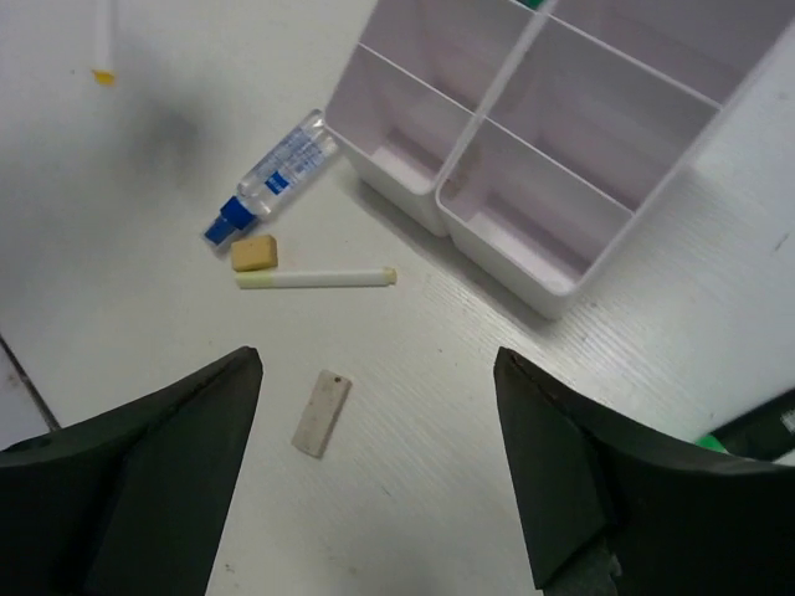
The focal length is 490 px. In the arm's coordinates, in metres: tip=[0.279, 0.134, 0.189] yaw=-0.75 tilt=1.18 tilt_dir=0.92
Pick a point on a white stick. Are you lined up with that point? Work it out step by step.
White stick: pixel (368, 278)
Where the gripper would land if lowered straight down: (450, 406)
Error right in the picture ≈ -0.055 m
Error up in the picture ≈ 0.088 m
Picture right, in the arm's axes = (cos(yaw), sin(yaw)) = (cos(-0.75), sin(-0.75)) = (0.732, -0.682)
Picture up, in the arm's axes = (-sin(yaw), cos(yaw)) = (0.682, 0.732)
Move = error right × picture right + error up × picture up = -0.055 × (0.732, -0.682) + 0.088 × (0.682, 0.732) = (0.020, 0.102) m
New position = tip + move = (0.279, 0.134) + (0.020, 0.102) = (0.299, 0.236) m
Length of the move = √(0.020² + 0.102²) = 0.104 m
Lined up (within 0.02 m)? 0.104 ≥ 0.02, so no
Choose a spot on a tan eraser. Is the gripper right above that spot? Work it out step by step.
Tan eraser: pixel (252, 253)
Where the gripper would land if lowered straight down: (450, 406)
Error right in the picture ≈ -0.144 m
Error up in the picture ≈ 0.112 m
Picture right, in the arm's axes = (cos(yaw), sin(yaw)) = (cos(-0.75), sin(-0.75)) = (0.732, -0.682)
Picture up, in the arm's axes = (-sin(yaw), cos(yaw)) = (0.682, 0.732)
Move = error right × picture right + error up × picture up = -0.144 × (0.732, -0.682) + 0.112 × (0.682, 0.732) = (-0.029, 0.180) m
New position = tip + move = (0.279, 0.134) + (-0.029, 0.180) = (0.250, 0.314) m
Length of the move = √((-0.029)² + 0.180²) = 0.182 m
Lined up (within 0.02 m)? 0.182 ≥ 0.02, so no
